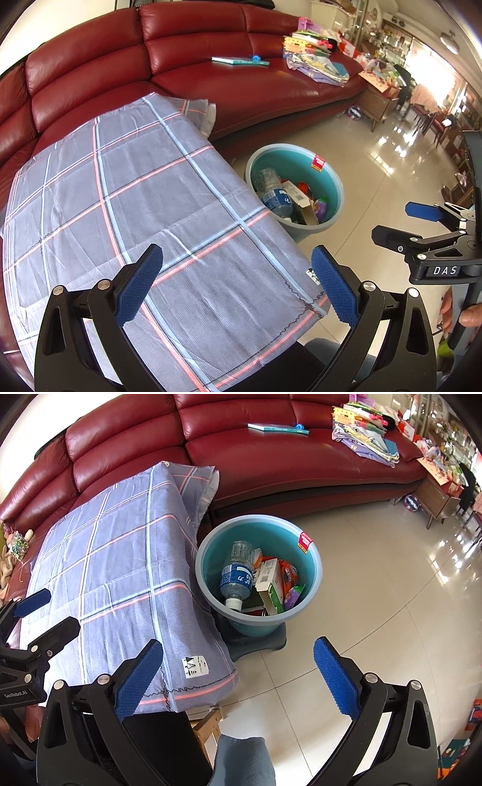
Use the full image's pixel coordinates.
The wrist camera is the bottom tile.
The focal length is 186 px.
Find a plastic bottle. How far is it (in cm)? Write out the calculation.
Pixel: (236, 577)
Edge pixels: (222, 571), (253, 579)
Size in the image = √((253 − 222)² + (579 − 571)²) = 32 px
Real size ≈ 6.3 cm
Depth = focal length × real size / size in the image = 186 × 6.3 / 32 = 36.6 cm
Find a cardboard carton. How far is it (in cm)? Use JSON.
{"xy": [271, 584], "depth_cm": 33.9}
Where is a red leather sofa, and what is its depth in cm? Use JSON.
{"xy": [271, 454], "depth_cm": 57.0}
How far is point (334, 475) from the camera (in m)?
0.60
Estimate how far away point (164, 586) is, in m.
0.26
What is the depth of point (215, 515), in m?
0.65
